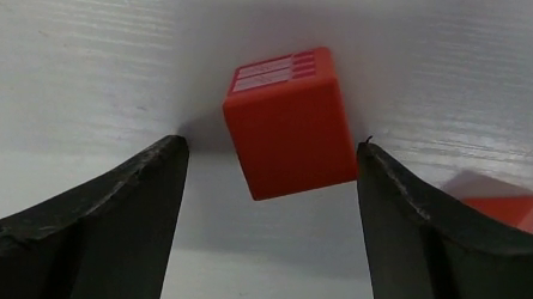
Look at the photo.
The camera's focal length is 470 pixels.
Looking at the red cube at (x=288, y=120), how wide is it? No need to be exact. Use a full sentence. A gripper closing on the red cube at (x=288, y=120) needs an opening of about 3 centimetres.
